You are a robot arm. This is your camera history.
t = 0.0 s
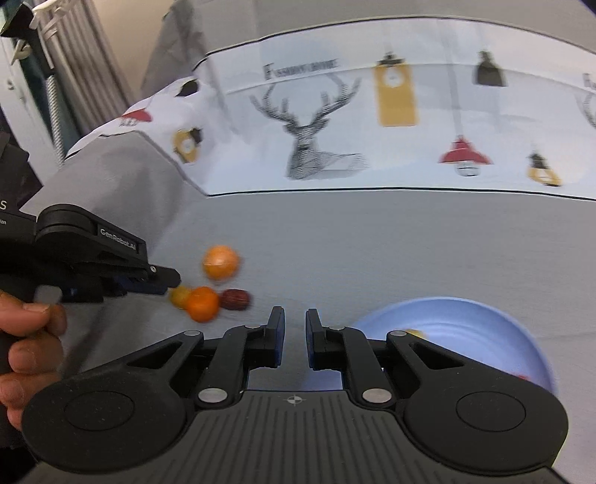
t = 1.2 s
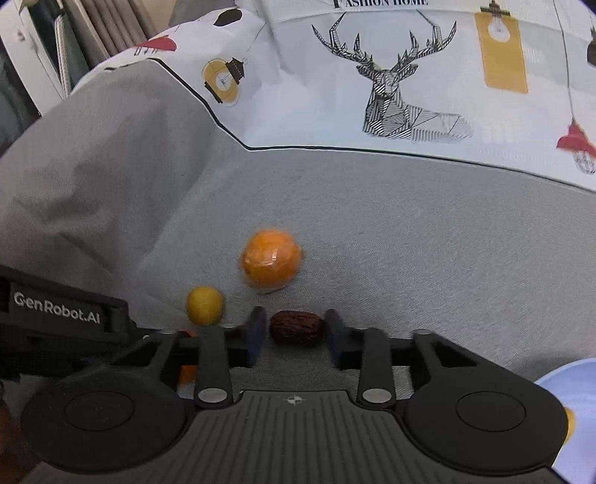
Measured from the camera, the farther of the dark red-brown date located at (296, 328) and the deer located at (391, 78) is the deer.
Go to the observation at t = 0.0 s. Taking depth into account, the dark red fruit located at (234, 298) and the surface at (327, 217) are 15.1 centimetres apart.
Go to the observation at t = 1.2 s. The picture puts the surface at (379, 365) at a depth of 7.1 centimetres.
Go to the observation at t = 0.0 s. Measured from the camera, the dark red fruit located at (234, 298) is 27.0 centimetres away.
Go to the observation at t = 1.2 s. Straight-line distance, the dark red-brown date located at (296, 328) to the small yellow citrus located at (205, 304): 6.4 centimetres.
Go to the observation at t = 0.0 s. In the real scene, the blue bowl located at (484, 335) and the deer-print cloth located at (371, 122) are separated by 34.9 centimetres, point to point.
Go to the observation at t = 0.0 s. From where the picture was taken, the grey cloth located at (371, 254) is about 28.7 centimetres away.
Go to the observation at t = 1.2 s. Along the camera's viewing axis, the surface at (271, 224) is 23.4 centimetres out.
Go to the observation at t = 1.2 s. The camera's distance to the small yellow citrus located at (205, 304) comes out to 17.7 centimetres.
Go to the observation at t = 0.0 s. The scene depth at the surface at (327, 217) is 34.3 centimetres.
